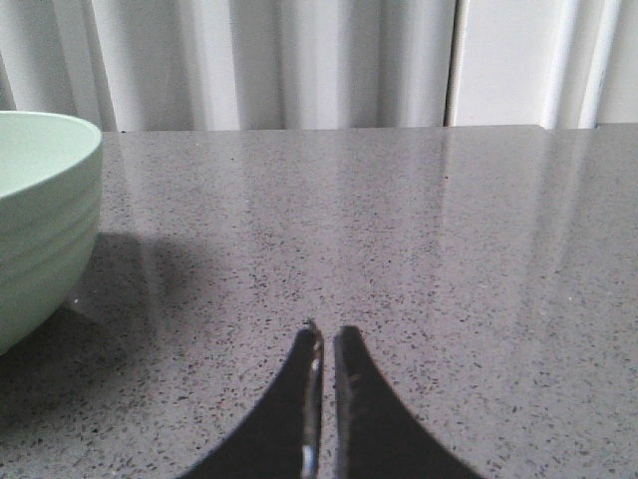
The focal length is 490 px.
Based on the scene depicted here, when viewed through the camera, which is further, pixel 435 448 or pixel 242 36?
pixel 242 36

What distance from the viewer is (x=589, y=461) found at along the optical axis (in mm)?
183

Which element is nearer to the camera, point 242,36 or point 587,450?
point 587,450

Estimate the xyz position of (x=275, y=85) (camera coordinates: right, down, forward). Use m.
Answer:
(-0.064, -0.195, 0.664)

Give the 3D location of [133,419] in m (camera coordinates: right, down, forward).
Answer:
(-0.079, 0.079, 0.204)

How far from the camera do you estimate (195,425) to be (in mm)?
201

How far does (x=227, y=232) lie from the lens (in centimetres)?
36.8

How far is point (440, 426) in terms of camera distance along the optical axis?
199 millimetres

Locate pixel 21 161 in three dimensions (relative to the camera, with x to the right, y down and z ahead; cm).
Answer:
(-18.2, -4.1, 29.8)

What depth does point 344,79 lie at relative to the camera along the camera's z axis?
0.632 meters

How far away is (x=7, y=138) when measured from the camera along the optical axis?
0.974 ft

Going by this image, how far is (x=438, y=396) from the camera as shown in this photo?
0.214 meters

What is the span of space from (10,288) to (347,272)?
0.598ft

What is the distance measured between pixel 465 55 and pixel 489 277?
405mm

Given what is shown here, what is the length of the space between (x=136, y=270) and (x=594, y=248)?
30.7 cm

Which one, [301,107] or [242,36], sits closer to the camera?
[242,36]

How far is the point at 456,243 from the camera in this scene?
1.132ft

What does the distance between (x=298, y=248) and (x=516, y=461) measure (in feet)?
0.640

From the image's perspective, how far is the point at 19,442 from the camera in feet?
0.636

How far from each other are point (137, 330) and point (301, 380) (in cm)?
19.7

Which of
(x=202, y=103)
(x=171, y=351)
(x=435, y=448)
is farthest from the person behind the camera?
(x=202, y=103)

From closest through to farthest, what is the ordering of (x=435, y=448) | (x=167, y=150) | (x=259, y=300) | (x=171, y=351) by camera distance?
(x=435, y=448), (x=171, y=351), (x=259, y=300), (x=167, y=150)

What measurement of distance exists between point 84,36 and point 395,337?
0.588m
